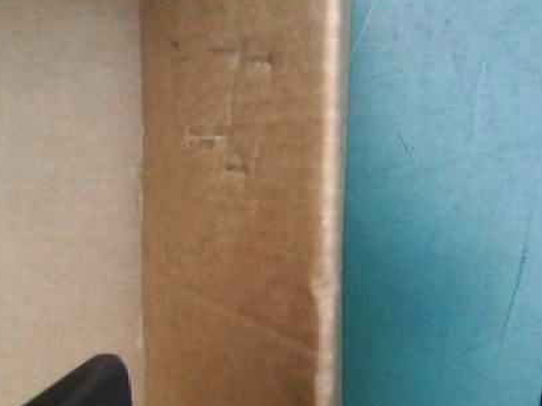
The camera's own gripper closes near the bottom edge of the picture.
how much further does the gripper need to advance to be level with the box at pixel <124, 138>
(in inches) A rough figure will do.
Close to 5 inches.
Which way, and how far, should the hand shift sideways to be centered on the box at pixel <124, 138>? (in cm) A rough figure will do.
About 7 centimeters left.
